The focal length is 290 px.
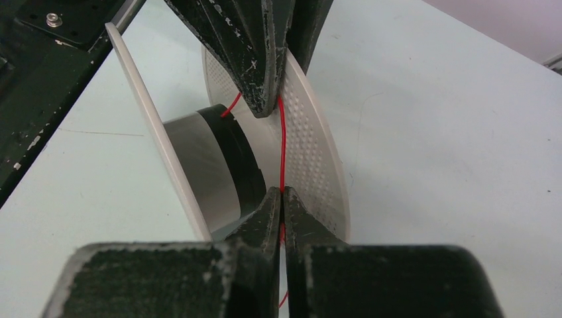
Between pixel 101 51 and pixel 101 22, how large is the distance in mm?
33

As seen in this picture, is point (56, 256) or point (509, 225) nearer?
point (56, 256)

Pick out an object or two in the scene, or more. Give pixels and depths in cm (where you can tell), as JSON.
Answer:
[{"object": "thin red cable", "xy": [283, 147]}, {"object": "spool", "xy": [219, 166], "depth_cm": 17.4}]

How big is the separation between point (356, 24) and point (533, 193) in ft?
1.222

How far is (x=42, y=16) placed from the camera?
294 millimetres

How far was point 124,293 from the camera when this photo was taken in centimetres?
3.1

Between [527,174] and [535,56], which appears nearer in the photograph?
[527,174]

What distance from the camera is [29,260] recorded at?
236 millimetres

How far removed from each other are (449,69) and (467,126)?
10.0 centimetres

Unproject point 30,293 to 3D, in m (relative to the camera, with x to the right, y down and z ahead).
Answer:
(-0.205, 0.108, 0.230)

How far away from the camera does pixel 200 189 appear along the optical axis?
0.168 m

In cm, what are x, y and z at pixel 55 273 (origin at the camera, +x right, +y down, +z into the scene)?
(-19.2, 9.5, 23.8)

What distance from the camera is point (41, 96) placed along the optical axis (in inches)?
10.80

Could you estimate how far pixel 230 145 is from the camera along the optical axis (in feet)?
0.589

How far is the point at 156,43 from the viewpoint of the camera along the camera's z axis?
0.329m

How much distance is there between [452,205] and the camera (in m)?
0.378

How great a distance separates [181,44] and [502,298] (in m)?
0.506
